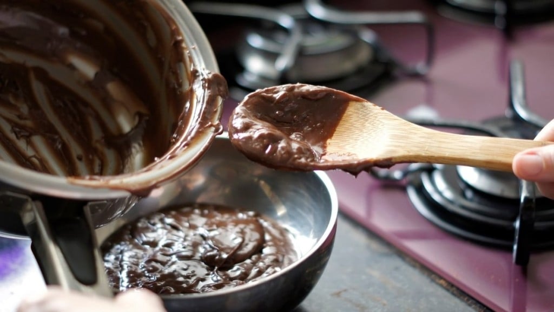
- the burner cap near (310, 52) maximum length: 11.4 cm
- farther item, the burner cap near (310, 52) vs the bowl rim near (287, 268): The burner cap
